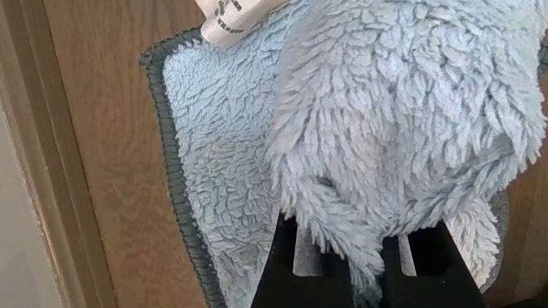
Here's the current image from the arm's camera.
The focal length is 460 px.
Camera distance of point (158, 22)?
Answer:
~46.4cm
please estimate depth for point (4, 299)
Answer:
~45.9cm
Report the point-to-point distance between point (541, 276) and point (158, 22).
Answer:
~51.8cm
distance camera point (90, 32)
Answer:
~47.8cm
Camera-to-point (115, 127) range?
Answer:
~51.5cm
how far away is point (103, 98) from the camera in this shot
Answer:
~50.4cm
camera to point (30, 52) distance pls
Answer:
~47.3cm
